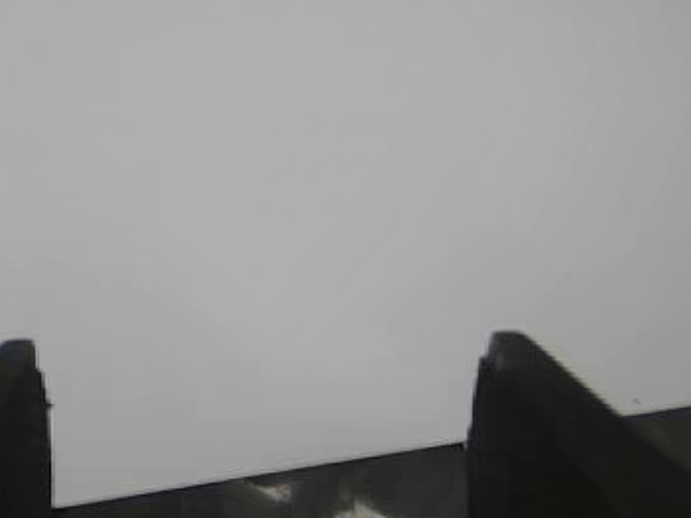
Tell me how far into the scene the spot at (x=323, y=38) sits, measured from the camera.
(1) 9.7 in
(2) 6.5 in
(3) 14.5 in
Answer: (3)
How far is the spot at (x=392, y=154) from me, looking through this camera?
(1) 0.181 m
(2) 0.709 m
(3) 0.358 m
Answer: (3)
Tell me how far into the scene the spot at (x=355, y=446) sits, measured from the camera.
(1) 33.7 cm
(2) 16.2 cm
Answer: (1)
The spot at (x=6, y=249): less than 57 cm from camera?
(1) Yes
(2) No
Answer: (1)
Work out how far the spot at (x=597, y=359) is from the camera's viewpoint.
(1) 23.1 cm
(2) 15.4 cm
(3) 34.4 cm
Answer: (3)
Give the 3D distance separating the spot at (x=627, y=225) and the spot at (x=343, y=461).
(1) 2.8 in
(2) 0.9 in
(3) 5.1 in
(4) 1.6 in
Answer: (3)
